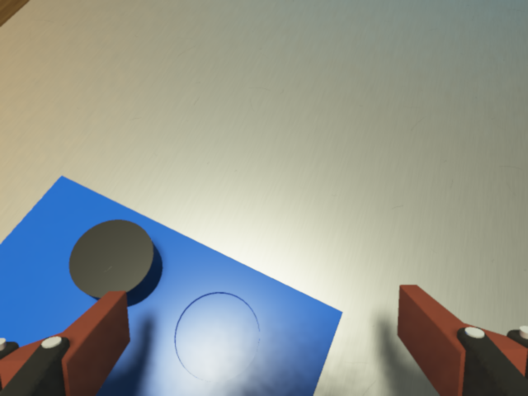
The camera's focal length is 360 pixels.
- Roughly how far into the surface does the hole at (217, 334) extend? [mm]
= 3
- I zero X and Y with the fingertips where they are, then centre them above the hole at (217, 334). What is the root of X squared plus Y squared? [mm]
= 20
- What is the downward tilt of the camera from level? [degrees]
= 62
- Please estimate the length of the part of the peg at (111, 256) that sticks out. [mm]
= 24
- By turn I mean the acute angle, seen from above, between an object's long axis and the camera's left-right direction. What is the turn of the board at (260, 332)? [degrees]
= 25
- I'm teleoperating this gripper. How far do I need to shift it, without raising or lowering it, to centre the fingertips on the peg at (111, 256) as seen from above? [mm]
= 77
